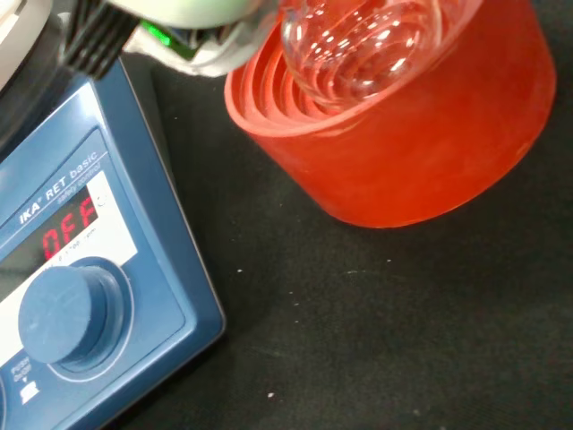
Let me check the distance from the blue hotplate stirrer at pixel (98,296) to the round-bottom flask at pixel (357,46). I need it in centimeters. Reply in plain English.
Answer:
It's about 11.0 centimetres.
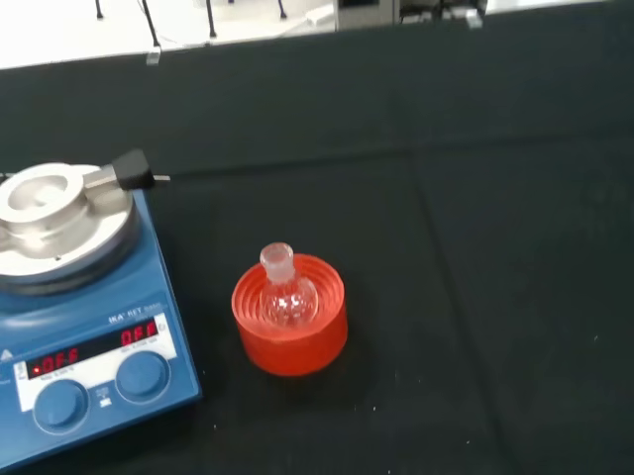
Let me check the distance from the blue stirrer at pixel (74,317) to the red stand at pixel (290,352). I need it in centimeters. Reply in plain English.
Answer:
It's about 17.9 centimetres.
